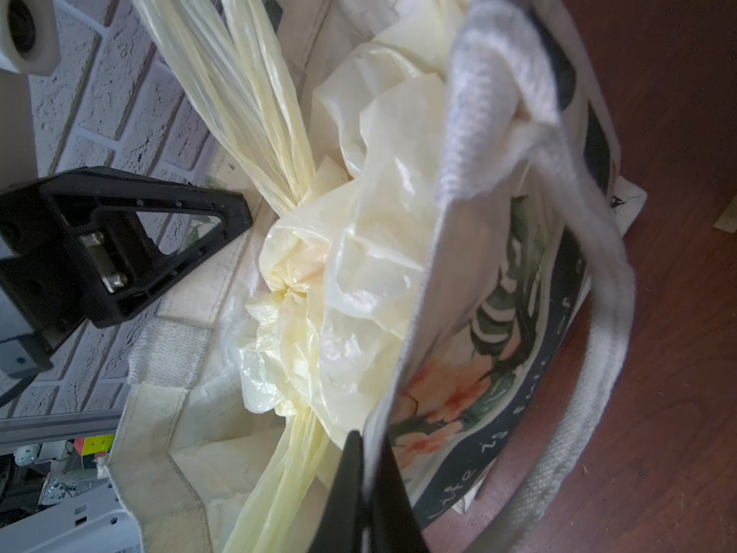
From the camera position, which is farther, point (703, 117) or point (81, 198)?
point (703, 117)

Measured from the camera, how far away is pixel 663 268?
0.246 meters

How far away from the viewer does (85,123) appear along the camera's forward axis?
37.9cm

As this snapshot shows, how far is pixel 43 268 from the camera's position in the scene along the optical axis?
0.130 meters

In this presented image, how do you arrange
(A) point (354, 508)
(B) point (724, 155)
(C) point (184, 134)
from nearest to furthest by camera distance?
(A) point (354, 508) < (B) point (724, 155) < (C) point (184, 134)

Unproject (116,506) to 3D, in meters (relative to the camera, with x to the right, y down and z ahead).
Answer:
(-0.249, 0.213, 0.309)

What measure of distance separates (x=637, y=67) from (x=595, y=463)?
323mm

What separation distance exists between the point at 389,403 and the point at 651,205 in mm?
305

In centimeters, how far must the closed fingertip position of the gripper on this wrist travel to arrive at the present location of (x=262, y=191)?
11.9

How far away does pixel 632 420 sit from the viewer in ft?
0.792

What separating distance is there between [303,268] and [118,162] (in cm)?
44.0

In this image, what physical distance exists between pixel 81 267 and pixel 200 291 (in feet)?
0.190

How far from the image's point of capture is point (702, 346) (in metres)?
0.226

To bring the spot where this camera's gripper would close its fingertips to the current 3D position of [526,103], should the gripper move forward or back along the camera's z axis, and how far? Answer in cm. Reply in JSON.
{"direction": "back", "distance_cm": 4.1}

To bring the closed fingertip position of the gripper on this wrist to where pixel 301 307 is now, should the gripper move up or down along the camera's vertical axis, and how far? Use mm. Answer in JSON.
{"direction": "up", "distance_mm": 35}

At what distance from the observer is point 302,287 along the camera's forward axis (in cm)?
14.6

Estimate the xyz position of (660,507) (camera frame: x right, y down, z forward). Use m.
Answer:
(0.206, 0.152, 0.225)

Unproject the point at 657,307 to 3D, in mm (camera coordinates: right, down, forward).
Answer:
(223, 22, 244)

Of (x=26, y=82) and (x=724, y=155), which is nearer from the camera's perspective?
(x=26, y=82)

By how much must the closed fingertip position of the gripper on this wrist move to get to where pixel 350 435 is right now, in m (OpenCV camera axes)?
(-0.003, -0.007, -0.008)

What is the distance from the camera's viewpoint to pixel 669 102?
0.262m

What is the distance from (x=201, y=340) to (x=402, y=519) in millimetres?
181

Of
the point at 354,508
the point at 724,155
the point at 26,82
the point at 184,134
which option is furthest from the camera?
the point at 184,134

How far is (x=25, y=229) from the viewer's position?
0.391 ft

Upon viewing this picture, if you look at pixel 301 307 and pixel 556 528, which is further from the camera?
pixel 556 528

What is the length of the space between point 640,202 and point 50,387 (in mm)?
874

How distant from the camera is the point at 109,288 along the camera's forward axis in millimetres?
148
